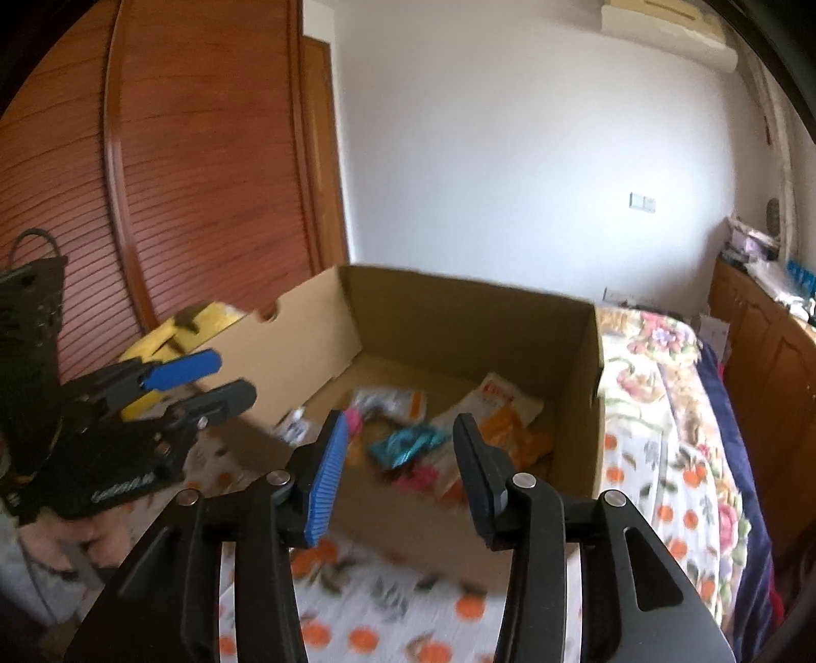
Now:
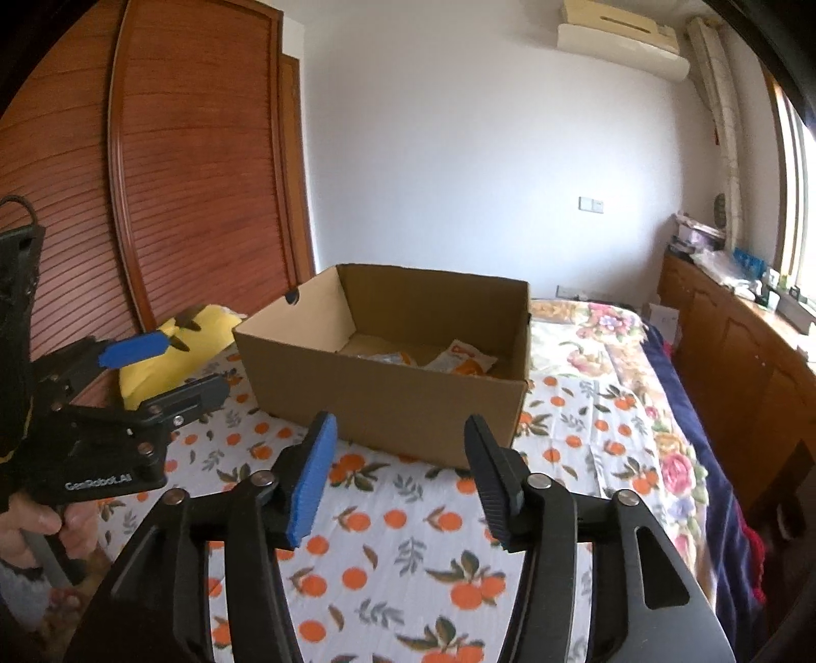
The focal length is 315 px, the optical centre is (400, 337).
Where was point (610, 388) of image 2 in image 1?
[680, 453]
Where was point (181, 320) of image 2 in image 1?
[181, 320]
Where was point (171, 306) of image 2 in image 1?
[175, 303]
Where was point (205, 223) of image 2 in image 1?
[215, 212]
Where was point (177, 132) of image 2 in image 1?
[181, 117]
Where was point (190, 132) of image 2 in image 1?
[197, 116]
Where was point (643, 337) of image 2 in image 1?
[697, 356]
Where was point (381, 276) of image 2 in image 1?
[392, 282]
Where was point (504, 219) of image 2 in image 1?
[549, 214]
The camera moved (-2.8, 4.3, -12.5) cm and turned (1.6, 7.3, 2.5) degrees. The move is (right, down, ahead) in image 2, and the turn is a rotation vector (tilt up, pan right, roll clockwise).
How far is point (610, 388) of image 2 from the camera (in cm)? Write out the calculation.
Match in image 1: (680, 453)
Lens distortion: too large to triangulate
Depth by eye ≈ 37.7 cm
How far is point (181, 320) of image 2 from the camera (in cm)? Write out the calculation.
Match in image 1: (181, 320)
Lens distortion: too large to triangulate
Depth by eye ≈ 64.5 cm
